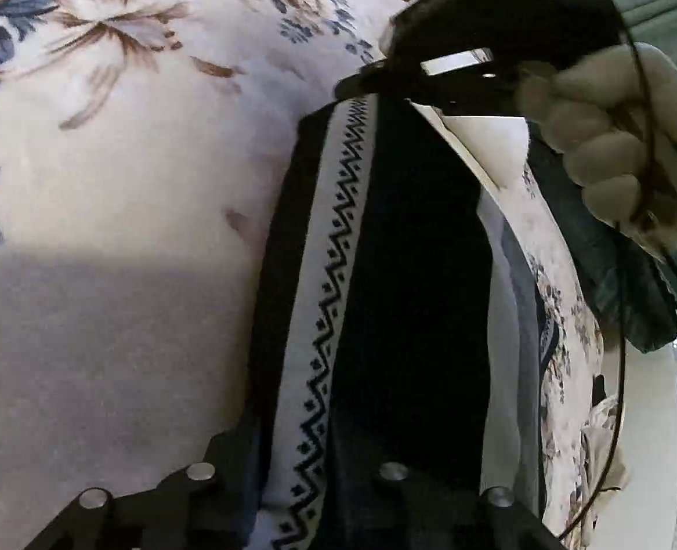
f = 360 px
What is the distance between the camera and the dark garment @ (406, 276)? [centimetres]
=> 14.6 cm
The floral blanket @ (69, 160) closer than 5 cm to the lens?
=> no
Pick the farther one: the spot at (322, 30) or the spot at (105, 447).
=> the spot at (322, 30)
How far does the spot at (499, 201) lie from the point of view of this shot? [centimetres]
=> 41.1 cm
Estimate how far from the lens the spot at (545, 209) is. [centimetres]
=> 65.4 cm
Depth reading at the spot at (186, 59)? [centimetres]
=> 14.4 cm
